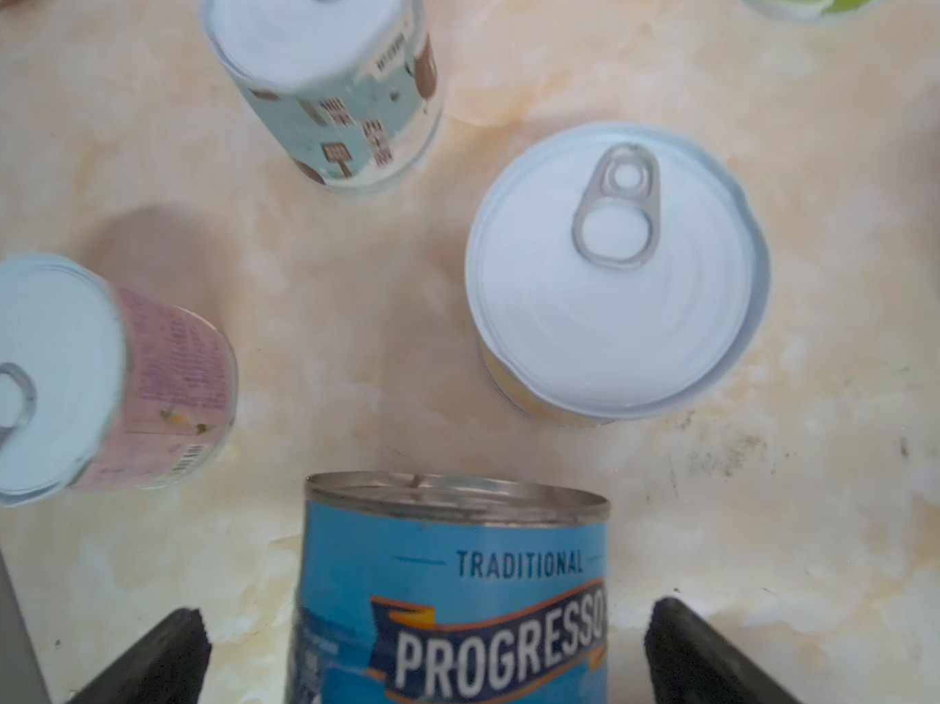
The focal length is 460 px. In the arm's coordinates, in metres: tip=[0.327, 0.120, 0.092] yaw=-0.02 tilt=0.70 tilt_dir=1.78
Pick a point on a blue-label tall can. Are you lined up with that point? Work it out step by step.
Blue-label tall can: at (454, 615)
Spot straight below the gripper: (419, 625)
Offset right in the image: about 0.008 m
Offset up in the image: about 0.003 m
Image right, in the arm's axes = (cos(yaw), sin(yaw)) = (cos(-0.02), sin(-0.02)) = (1.000, -0.020)
Image up, in the arm's axes = (-sin(yaw), cos(yaw)) = (0.020, 1.000)
Move = offset right * image right + offset up * image up = 0.008 * (1.000, -0.020) + 0.003 * (0.020, 1.000) = (0.008, 0.003) m
Target = tip + move = (0.327, 0.120) + (0.008, 0.003) = (0.335, 0.123) m
Distance to move = sqrt(0.008^2 + 0.003^2) = 0.009 m
Lined up (within 0.02 m)? 0.009 < 0.02, so yes
